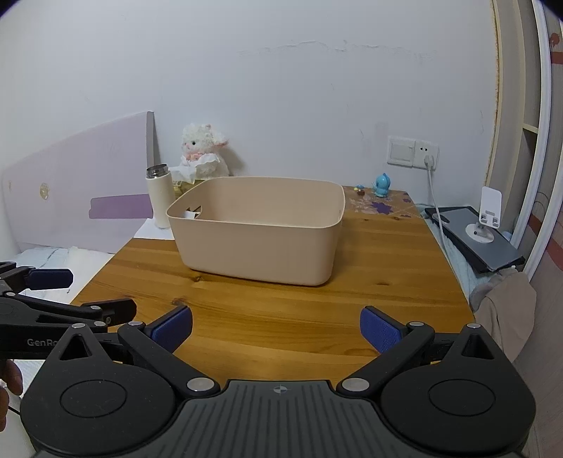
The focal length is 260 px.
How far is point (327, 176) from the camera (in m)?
0.816
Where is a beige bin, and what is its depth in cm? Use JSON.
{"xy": [257, 228], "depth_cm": 36.6}
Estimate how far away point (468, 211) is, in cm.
72.2
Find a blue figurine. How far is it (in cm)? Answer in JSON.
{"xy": [382, 183], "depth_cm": 71.7}
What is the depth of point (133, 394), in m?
0.048
